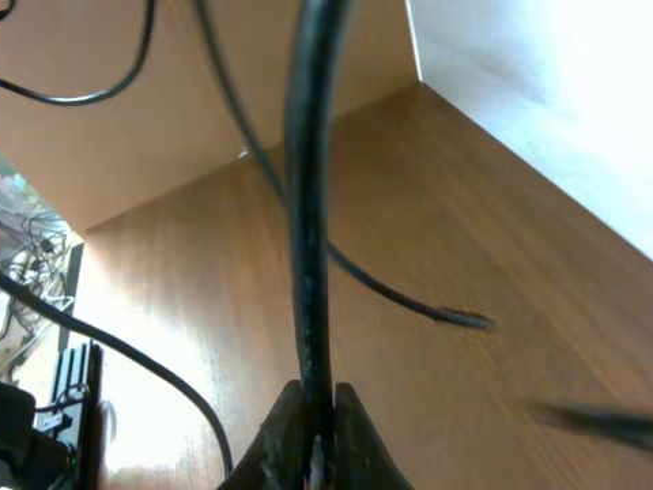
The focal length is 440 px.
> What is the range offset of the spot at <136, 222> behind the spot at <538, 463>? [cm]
48.3 cm.
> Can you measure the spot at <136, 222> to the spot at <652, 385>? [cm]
87.3 cm.
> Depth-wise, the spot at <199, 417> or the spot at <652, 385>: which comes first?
The spot at <652, 385>.
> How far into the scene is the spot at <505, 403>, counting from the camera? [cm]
46.6 cm.
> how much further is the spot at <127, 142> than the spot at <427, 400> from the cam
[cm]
35.8 cm.
